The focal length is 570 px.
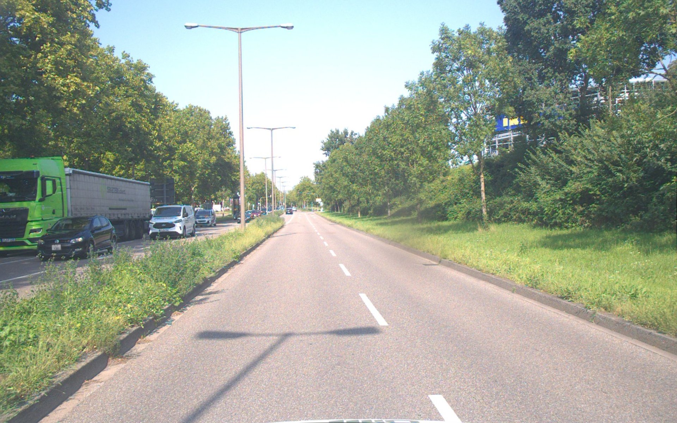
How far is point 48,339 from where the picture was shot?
531cm

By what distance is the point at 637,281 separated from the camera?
9.71 m

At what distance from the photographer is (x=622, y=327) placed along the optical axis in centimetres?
739

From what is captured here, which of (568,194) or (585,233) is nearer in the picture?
(585,233)

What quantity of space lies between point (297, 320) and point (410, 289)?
3.77 meters

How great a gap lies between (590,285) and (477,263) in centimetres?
507

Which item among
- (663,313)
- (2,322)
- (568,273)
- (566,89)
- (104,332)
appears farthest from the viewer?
(566,89)

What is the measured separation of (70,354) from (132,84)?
36.5m

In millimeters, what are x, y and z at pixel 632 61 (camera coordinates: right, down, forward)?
(6148, -2968, 12130)

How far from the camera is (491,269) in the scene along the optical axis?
43.6 ft

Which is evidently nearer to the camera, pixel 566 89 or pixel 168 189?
pixel 566 89

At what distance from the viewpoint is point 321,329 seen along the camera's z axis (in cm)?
752

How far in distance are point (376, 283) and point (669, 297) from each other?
6022 mm

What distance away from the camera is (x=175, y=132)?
53.5m

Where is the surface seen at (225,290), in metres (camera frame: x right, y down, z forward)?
(-2.34, 1.55, 11.23)

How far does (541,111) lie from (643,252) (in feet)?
51.3

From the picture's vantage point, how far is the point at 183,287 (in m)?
9.60

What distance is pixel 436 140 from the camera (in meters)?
25.3

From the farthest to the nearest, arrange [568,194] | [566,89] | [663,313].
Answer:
[566,89] > [568,194] > [663,313]

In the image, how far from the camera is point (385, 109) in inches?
1568

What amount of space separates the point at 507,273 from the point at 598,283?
3448 millimetres

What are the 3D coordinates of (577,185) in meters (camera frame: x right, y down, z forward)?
(8.68, -0.79, 21.14)

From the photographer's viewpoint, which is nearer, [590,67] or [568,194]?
[590,67]
